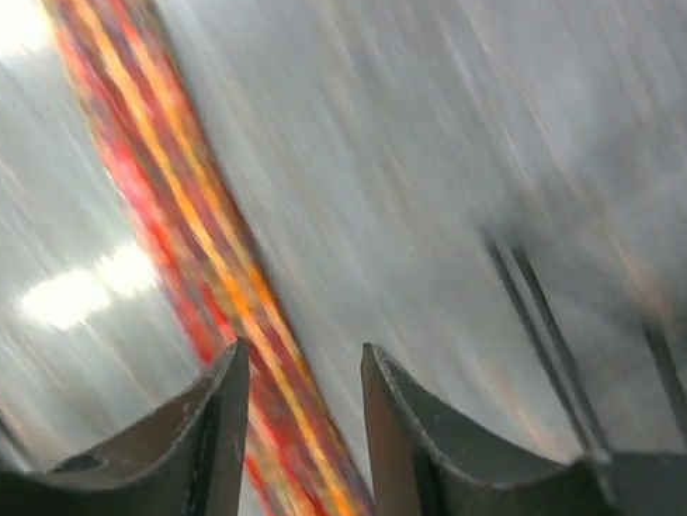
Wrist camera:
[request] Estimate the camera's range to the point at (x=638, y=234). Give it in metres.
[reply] It's about 0.305 metres away.
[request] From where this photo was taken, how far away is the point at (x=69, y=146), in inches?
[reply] About 10.6 inches.
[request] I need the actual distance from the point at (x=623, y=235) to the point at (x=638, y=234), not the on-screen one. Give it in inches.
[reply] The distance is about 0.3 inches.
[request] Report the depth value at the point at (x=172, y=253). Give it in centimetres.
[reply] About 28.6 centimetres from the camera.
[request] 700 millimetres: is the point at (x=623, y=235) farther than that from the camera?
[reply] no
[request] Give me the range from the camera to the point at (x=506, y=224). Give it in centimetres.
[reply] The depth is 29.7 centimetres.
